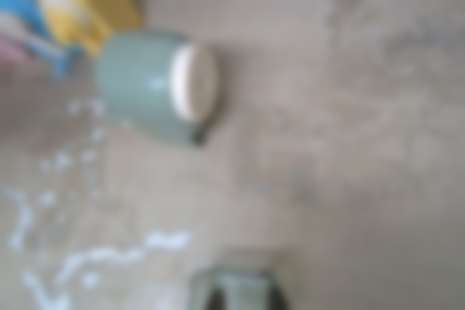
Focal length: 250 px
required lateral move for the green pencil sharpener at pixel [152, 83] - Left
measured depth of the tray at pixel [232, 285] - 0.186 meters
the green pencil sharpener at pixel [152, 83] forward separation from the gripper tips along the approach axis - 0.092 meters
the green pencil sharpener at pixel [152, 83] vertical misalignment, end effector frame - 0.060 meters up
